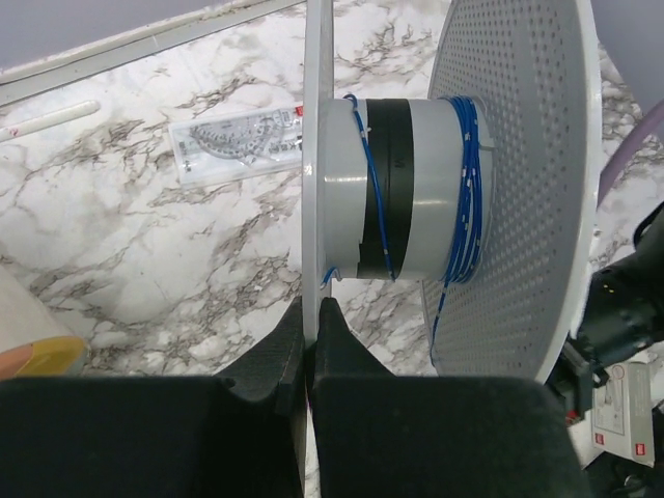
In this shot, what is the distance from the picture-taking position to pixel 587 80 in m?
0.100

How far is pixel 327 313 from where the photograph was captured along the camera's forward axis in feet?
0.399

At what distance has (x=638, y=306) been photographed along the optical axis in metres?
0.252

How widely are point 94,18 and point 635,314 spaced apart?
0.580 meters

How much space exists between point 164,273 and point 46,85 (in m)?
0.252

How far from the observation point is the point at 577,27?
0.103 metres

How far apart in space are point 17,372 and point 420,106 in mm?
282

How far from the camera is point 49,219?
1.409ft

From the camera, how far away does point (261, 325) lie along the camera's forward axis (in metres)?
0.458

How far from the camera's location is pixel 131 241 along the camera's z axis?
0.443 m

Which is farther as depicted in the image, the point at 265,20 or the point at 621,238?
the point at 621,238

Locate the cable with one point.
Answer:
(469, 197)

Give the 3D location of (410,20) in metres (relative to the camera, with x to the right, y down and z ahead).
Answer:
(0.105, -0.328, 0.566)

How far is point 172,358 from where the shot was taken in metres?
0.433

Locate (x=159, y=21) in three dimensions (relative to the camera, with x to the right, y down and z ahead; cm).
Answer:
(-21.6, -28.6, 49.4)

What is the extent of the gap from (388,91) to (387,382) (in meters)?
0.560

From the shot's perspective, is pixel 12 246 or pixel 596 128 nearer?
pixel 596 128

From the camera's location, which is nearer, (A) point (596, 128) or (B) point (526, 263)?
(A) point (596, 128)
